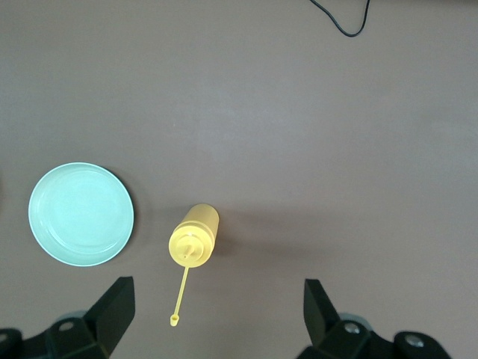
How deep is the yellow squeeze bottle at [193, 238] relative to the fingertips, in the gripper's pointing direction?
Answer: 22.2 centimetres.
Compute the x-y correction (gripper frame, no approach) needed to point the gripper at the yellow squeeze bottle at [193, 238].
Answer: 5.1 centimetres left, then 4.4 centimetres down.
